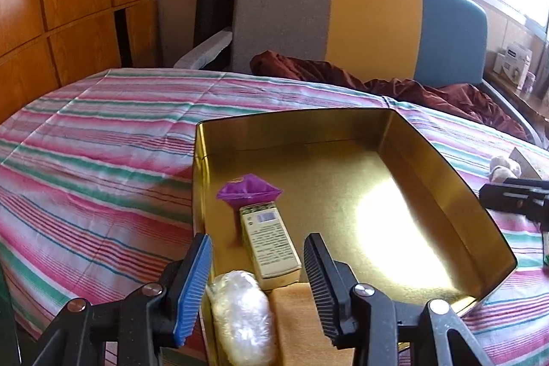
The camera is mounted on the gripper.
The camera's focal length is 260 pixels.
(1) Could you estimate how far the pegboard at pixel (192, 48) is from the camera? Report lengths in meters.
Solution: I can't spot any pegboard.
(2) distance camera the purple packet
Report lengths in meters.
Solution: Its depth is about 0.234 meters.
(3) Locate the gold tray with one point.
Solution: (472, 196)
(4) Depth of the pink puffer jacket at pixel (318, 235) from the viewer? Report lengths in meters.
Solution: I can't see the pink puffer jacket here.
